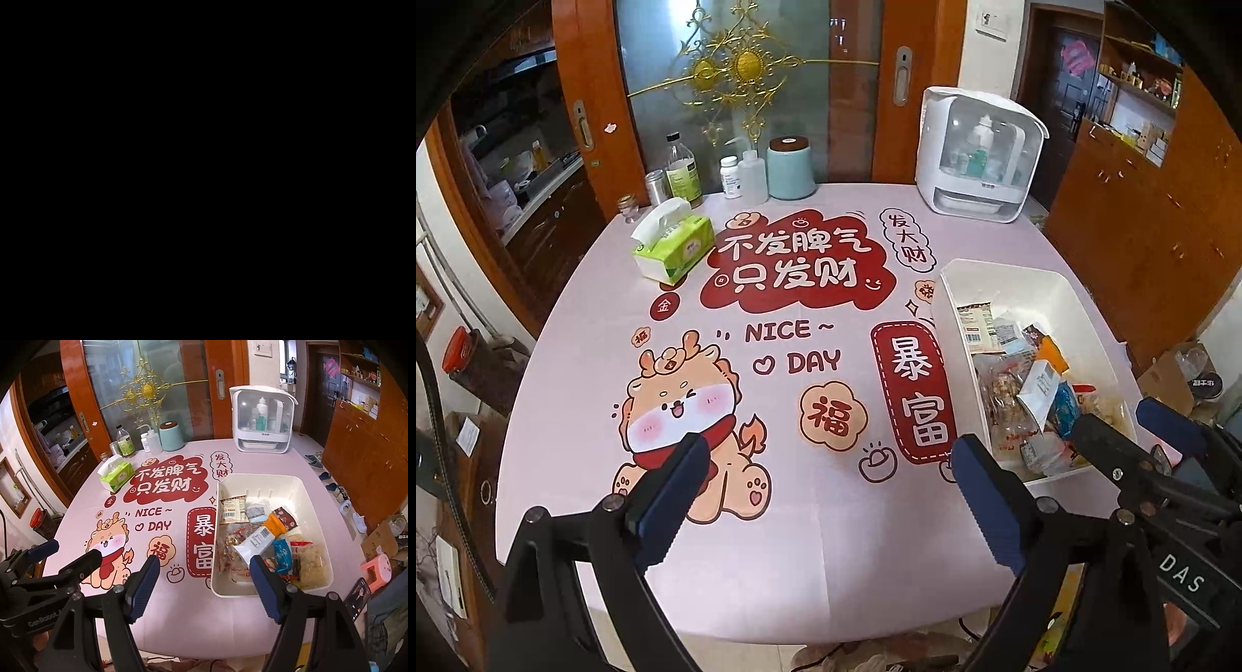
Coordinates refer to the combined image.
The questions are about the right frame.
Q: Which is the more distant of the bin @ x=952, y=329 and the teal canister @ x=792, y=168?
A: The teal canister.
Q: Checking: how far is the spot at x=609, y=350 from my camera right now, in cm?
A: 43.1 cm.
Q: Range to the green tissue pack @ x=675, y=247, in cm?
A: 47.6 cm.
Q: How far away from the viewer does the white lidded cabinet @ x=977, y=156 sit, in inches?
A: 21.5 in.
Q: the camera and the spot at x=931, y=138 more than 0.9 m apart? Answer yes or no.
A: No.
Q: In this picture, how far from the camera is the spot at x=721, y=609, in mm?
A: 241 mm.
